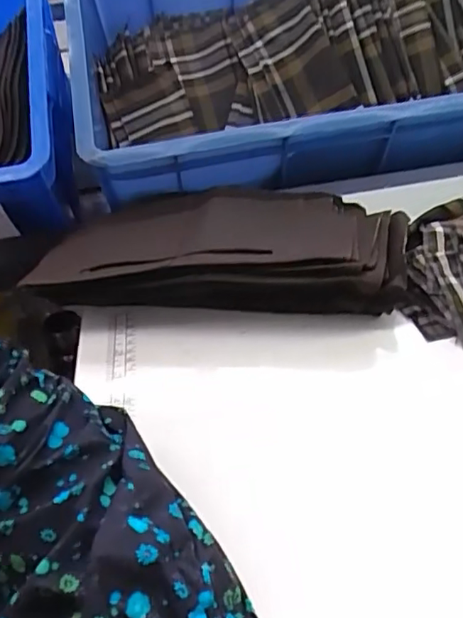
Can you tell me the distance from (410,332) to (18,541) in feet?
0.98

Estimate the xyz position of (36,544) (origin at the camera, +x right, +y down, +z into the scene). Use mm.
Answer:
(-90, 109, 255)

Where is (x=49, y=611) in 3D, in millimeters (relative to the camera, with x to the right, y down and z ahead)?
(-79, 131, 237)

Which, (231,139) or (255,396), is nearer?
(255,396)

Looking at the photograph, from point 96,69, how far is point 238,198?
250mm

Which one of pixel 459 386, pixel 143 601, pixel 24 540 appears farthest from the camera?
pixel 459 386

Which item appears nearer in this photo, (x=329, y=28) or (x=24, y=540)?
(x=24, y=540)

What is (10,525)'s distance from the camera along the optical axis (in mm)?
256

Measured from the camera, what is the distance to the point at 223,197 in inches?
21.25

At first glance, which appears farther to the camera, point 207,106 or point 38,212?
point 207,106

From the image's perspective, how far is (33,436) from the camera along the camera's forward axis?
0.28m

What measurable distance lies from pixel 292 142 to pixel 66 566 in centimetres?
45.3

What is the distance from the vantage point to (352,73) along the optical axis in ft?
2.10

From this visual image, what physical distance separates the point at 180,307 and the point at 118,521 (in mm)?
251

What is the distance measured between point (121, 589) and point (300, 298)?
25.9cm

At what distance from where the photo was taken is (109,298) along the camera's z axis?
1.482ft

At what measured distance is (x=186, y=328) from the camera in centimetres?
45.4

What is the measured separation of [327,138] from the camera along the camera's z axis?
0.58 m

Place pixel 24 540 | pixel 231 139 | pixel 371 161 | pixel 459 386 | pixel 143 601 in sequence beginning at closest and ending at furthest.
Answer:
pixel 143 601 < pixel 24 540 < pixel 459 386 < pixel 231 139 < pixel 371 161

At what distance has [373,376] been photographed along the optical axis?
410 mm

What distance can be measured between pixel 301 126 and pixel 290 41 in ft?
0.51

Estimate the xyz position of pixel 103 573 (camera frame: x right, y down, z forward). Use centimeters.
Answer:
(-5.0, 10.4, 21.6)

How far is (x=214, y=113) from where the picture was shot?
657 mm
